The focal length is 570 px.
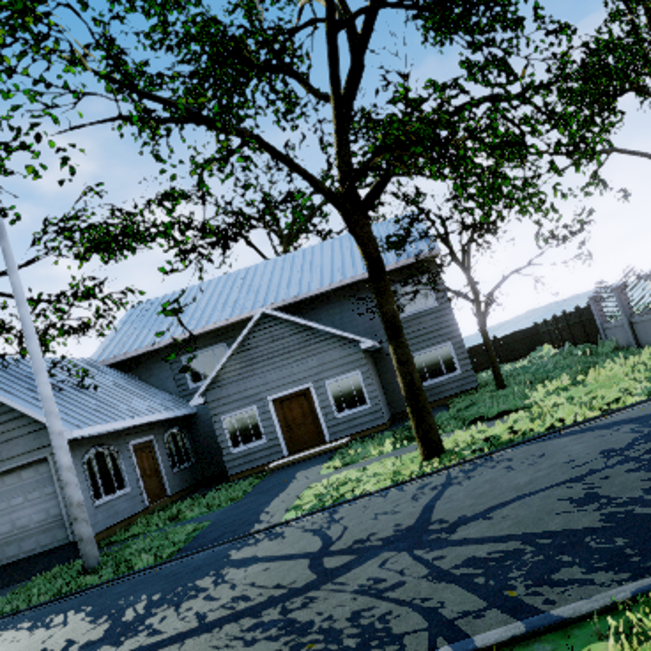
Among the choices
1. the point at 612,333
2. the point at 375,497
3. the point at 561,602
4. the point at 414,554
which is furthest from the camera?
the point at 612,333

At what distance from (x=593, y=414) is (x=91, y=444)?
14516 millimetres

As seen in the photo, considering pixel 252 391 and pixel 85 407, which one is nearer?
pixel 85 407

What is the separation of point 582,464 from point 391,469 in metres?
5.44

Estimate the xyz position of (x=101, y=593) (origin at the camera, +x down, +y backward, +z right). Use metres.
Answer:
(4.85, -11.12, -3.92)

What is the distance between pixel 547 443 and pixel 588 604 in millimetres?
6164

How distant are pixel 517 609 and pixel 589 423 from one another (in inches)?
270

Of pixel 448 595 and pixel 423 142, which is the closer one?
pixel 448 595

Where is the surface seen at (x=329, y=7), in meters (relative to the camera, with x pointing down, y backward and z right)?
(-6.31, -11.26, 0.15)

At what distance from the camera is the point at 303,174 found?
11.3m

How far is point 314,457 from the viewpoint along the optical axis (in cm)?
1963

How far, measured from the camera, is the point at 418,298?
2361cm

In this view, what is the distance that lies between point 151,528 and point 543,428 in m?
11.1

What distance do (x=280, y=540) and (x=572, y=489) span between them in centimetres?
527

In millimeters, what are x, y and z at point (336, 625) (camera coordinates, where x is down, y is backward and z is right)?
(2825, -5432, 147)

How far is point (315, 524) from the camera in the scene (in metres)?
10.2

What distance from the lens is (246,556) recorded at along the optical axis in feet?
31.9

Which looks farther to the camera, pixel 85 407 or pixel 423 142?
pixel 85 407

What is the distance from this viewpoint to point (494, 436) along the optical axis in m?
12.3

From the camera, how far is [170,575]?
410 inches

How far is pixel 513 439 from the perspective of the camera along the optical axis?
11264 millimetres

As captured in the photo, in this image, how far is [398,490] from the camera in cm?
1049

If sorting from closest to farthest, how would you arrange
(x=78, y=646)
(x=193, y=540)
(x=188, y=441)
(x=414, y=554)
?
(x=414, y=554), (x=78, y=646), (x=193, y=540), (x=188, y=441)
